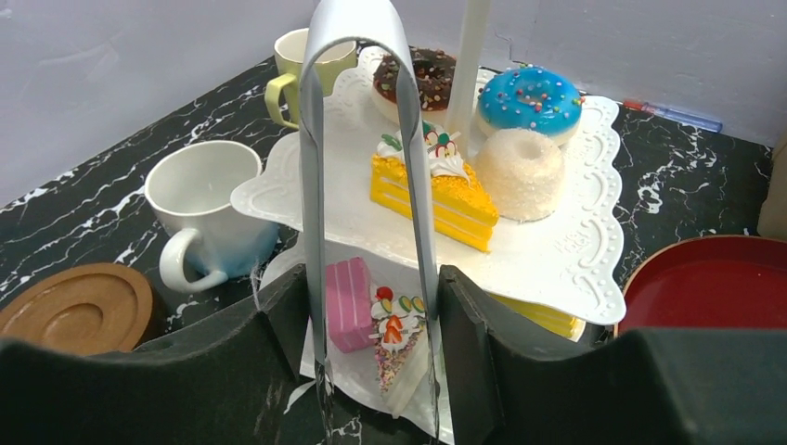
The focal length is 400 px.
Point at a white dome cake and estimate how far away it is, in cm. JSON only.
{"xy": [520, 164], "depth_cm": 21.2}
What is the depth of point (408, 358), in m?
0.255
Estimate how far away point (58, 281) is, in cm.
30.4
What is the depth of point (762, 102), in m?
0.486
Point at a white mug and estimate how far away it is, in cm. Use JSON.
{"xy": [222, 240], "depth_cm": 30.5}
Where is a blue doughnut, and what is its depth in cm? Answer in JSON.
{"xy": [528, 99], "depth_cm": 25.4}
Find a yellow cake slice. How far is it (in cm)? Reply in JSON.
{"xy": [466, 210], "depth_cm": 19.4}
